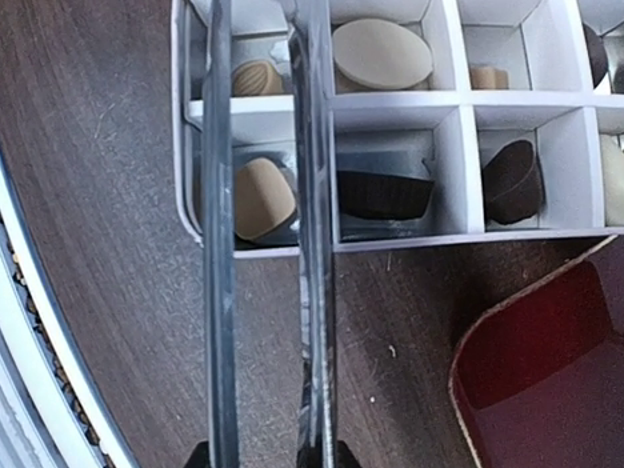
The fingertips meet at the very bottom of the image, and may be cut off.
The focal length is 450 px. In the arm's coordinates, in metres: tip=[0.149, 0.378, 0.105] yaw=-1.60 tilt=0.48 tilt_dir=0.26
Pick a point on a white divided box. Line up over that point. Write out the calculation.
White divided box: pixel (479, 0)
Where the gripper would land: (303, 356)
Error right in the picture: about 0.073 m
Error up in the picture: about 0.137 m
Picture right, in the arm's axes = (cos(yaw), sin(yaw)) = (cos(-1.60), sin(-1.60)) = (-0.029, -1.000)
Picture up, in the arm's axes = (-sin(yaw), cos(yaw)) = (1.000, -0.029)
Move = error right * picture right + error up * picture up = 0.073 * (-0.029, -1.000) + 0.137 * (1.000, -0.029) = (0.135, -0.077) m
New position = tip + move = (0.149, 0.378) + (0.135, -0.077) = (0.284, 0.301) m
Distance to move = sqrt(0.135^2 + (-0.077)^2) = 0.155 m
Lined up before moving (within 0.02 m)? 0.155 >= 0.02, so no
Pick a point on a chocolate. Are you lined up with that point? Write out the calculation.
Chocolate: pixel (384, 198)
Where the gripper would land: (303, 356)
Error right in the picture: about 0.030 m
Error up in the picture: about 0.063 m
Picture right, in the arm's axes = (cos(yaw), sin(yaw)) = (cos(-1.60), sin(-1.60)) = (-0.029, -1.000)
Picture up, in the arm's axes = (-sin(yaw), cos(yaw)) = (1.000, -0.029)
Move = error right * picture right + error up * picture up = 0.030 * (-0.029, -1.000) + 0.063 * (1.000, -0.029) = (0.062, -0.032) m
New position = tip + move = (0.149, 0.378) + (0.062, -0.032) = (0.211, 0.346) m
Distance to move = sqrt(0.062^2 + (-0.032)^2) = 0.070 m
Lined up (within 0.02 m)? 0.070 >= 0.02, so no
